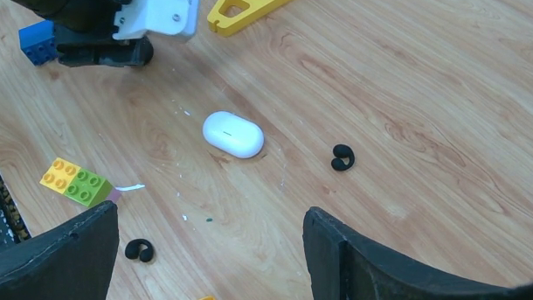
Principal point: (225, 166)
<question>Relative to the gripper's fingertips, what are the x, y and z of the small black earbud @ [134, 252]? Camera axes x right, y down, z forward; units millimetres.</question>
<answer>[-79, 63, 204]</answer>
